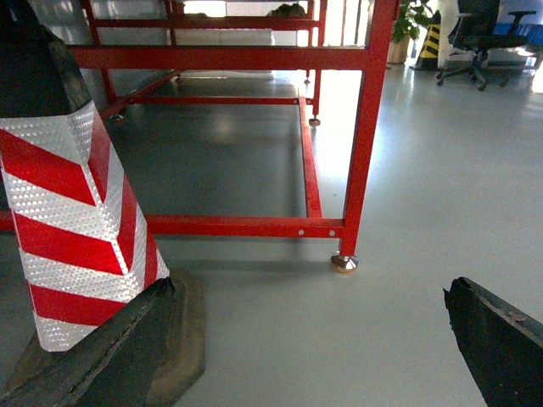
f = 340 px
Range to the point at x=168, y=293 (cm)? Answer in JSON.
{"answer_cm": 9.6}
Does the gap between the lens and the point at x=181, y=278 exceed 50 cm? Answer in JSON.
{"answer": true}
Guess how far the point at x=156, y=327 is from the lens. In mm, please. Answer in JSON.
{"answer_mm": 87}
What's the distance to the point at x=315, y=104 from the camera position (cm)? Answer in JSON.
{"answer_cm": 219.9}
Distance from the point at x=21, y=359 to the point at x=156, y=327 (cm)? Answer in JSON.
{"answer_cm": 79.7}
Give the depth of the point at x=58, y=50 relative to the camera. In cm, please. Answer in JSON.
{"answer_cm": 43.6}
